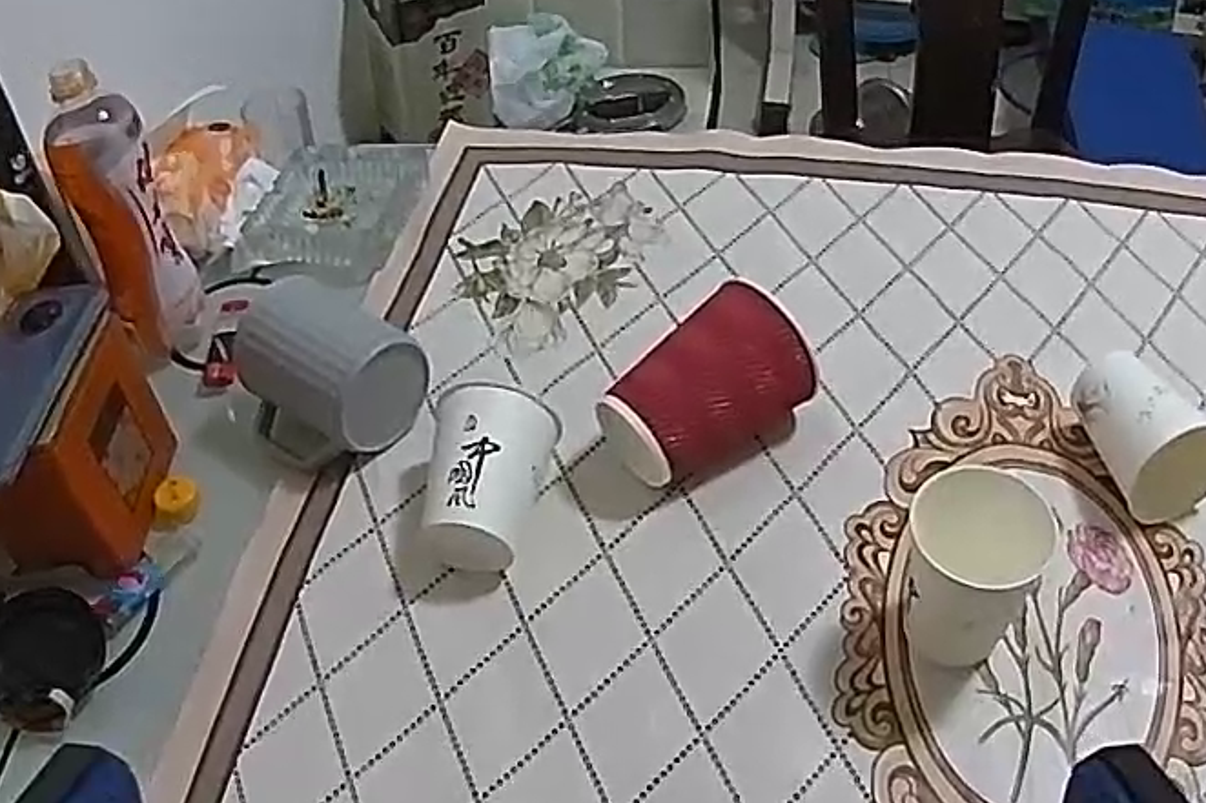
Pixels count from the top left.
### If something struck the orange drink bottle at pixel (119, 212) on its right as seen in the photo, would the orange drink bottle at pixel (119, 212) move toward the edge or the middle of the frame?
the edge

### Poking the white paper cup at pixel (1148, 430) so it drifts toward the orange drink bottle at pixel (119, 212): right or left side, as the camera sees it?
right

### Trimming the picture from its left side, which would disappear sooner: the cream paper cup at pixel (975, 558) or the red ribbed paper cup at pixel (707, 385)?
the red ribbed paper cup

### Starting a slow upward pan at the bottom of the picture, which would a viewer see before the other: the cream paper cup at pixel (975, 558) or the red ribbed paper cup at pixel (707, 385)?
the cream paper cup

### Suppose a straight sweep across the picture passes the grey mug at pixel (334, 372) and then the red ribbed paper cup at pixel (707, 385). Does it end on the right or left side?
right

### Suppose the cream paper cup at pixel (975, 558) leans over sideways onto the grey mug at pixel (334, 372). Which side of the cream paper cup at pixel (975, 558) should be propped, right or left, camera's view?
left

